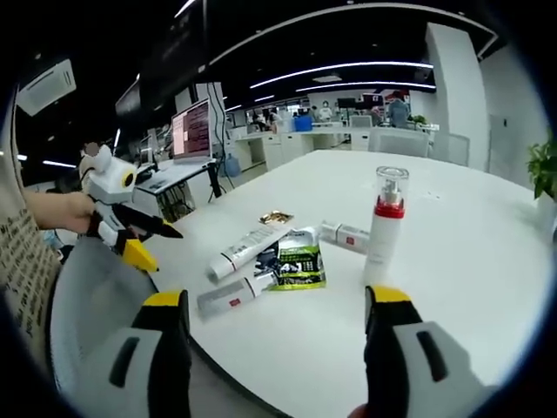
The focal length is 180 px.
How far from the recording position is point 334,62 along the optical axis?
328.5cm

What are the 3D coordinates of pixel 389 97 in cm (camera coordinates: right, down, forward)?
(348.1, -341.9, 408.5)

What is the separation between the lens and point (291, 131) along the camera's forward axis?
284.4cm

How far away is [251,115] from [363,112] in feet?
10.543

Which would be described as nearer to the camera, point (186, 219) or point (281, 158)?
point (186, 219)

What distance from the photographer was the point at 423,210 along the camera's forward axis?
14.11 inches

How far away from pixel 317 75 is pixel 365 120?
2.944m

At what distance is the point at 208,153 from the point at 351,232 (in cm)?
53.6

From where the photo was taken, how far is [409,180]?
52.5 cm

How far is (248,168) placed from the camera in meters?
3.897

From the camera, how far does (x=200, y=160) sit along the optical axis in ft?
2.096

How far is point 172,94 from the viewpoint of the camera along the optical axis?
1.641 ft

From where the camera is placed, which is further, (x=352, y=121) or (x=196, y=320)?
(x=352, y=121)

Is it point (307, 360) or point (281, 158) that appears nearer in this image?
point (307, 360)

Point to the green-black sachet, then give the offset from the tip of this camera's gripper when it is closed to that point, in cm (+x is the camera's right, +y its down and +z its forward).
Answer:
(298, 262), offset (2.6, 3.6, 17.2)

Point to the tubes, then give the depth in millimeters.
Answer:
(247,251), 316 millimeters

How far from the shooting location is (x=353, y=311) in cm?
19.8

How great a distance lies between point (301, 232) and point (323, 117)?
4.919 meters

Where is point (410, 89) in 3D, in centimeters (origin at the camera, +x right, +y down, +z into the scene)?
(413.2, -369.3, 358.2)
